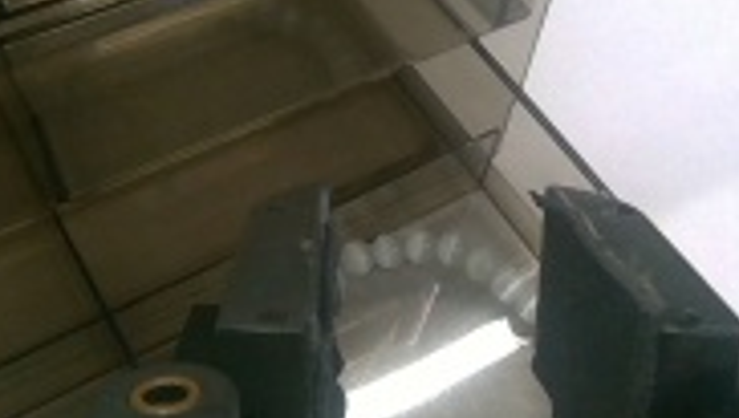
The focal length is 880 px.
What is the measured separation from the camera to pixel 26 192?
4.32 inches

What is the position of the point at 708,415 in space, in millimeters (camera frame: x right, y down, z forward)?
(30, 18, 78)

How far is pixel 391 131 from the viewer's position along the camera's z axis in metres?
0.175

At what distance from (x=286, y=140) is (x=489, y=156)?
4.0cm

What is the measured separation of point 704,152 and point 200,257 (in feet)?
0.340

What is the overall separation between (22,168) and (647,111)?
130 mm

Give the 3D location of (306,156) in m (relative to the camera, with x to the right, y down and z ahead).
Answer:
(-0.012, -0.010, 0.170)

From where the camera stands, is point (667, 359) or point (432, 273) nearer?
point (667, 359)

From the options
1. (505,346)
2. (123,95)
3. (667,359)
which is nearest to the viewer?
(667,359)

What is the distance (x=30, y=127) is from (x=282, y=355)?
4.5cm

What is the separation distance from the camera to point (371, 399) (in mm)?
144

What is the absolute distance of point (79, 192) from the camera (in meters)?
0.115

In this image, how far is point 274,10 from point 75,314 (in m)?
0.068

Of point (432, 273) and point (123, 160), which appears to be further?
point (432, 273)

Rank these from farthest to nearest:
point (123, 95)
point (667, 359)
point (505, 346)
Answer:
point (505, 346)
point (123, 95)
point (667, 359)

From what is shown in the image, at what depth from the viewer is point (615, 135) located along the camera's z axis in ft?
0.598

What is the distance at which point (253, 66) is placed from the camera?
0.383 feet

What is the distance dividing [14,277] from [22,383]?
0.066 feet

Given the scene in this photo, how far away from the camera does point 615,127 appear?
18.4cm

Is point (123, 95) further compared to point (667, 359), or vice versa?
point (123, 95)

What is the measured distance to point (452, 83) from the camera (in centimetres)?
17.7

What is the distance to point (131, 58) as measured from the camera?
10.3 cm

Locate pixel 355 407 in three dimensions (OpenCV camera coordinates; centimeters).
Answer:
(-0.2, 3.3, 14.3)
